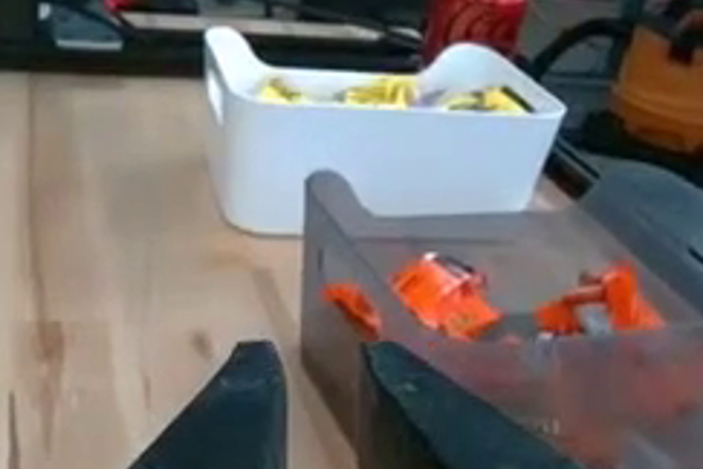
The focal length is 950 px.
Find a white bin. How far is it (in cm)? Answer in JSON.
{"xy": [432, 163], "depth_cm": 51.5}
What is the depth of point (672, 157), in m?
2.97
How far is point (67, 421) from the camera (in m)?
0.37
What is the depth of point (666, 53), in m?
2.89
